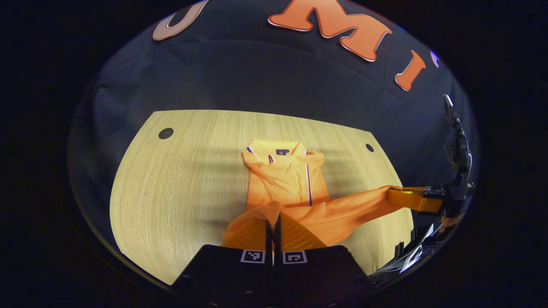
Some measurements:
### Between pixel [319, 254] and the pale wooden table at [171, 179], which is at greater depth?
The pale wooden table at [171, 179].

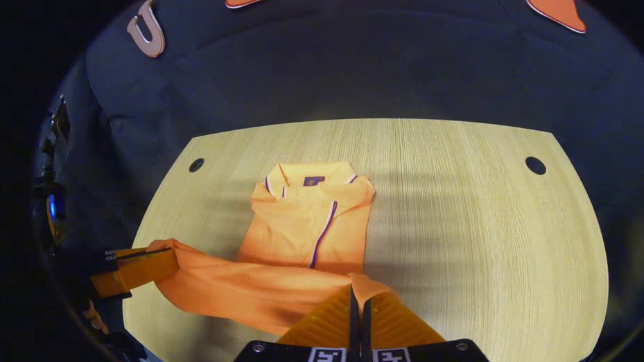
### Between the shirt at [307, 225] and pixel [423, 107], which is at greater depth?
Pixel [423, 107].

